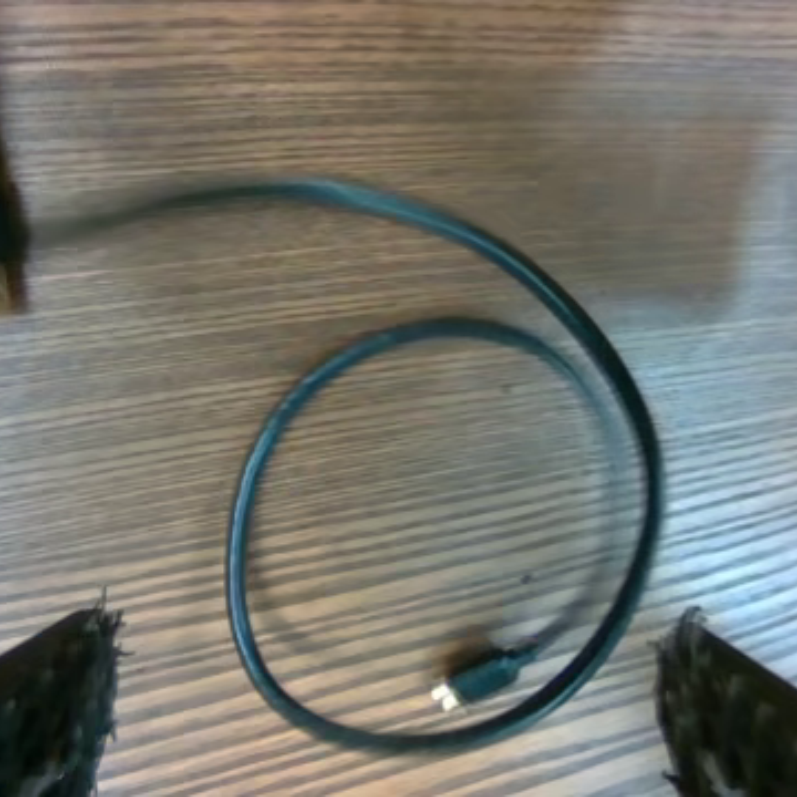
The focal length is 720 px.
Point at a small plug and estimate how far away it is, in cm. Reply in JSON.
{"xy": [481, 674], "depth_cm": 23.9}
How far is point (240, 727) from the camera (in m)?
0.219
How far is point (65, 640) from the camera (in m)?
0.082
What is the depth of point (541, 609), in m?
0.243
